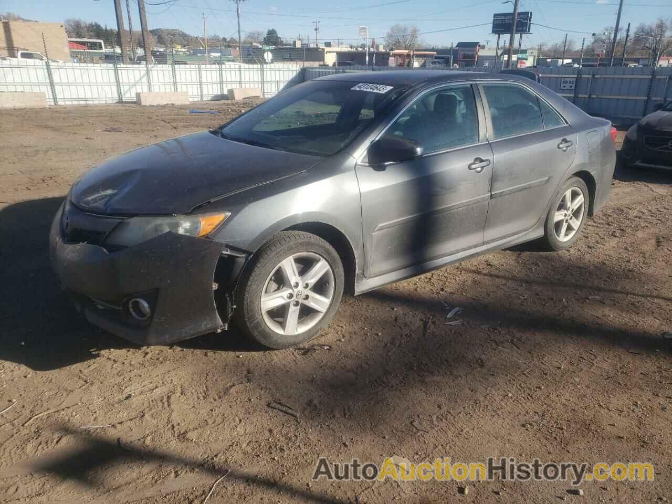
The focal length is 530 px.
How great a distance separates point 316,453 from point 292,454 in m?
0.11

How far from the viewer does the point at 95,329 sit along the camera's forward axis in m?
3.54

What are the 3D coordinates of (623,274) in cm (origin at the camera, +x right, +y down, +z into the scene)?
(256, 20, 468)

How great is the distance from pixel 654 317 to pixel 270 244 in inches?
115

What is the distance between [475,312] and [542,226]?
1.43 metres

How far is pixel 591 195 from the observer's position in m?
5.27

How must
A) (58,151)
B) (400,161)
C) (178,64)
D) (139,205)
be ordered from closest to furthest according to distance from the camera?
(139,205), (400,161), (58,151), (178,64)

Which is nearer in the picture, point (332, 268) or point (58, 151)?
point (332, 268)

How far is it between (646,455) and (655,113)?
855cm

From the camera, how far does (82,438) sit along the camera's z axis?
2.55 metres

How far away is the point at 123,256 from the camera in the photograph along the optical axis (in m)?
2.80

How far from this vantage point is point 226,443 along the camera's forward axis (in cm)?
255

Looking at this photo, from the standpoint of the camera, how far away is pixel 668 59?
46.7 m

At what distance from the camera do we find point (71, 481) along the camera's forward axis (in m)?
2.30

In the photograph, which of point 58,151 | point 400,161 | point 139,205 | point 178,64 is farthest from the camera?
point 178,64

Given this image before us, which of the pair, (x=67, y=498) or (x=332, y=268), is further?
(x=332, y=268)

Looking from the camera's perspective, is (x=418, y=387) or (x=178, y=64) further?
(x=178, y=64)

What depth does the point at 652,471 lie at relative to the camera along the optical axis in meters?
2.43

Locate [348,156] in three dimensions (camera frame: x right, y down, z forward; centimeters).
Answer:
(8, -63, 347)

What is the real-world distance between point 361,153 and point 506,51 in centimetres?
6114

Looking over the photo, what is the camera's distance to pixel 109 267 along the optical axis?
282 centimetres

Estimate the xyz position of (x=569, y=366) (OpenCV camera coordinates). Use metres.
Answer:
(1.45, 0.71, 3.27)

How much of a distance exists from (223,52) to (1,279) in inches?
2431
